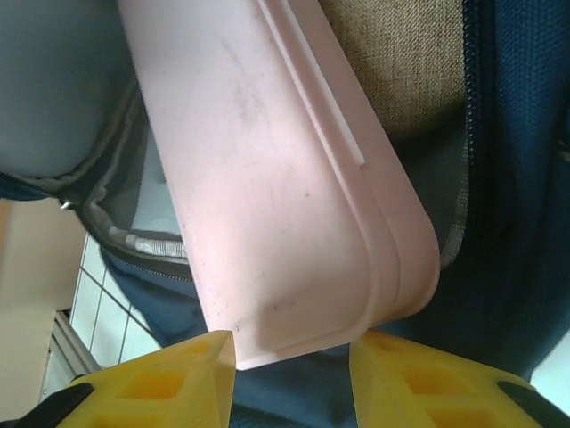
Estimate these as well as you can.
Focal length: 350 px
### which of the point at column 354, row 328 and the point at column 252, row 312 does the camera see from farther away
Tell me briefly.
The point at column 252, row 312 is further away.

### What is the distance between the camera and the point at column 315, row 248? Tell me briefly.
It's about 8.2 cm away.

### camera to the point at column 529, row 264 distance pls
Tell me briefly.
I'd say 8.0 cm.

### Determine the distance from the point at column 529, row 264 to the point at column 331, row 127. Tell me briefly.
It comes to 5.5 cm.

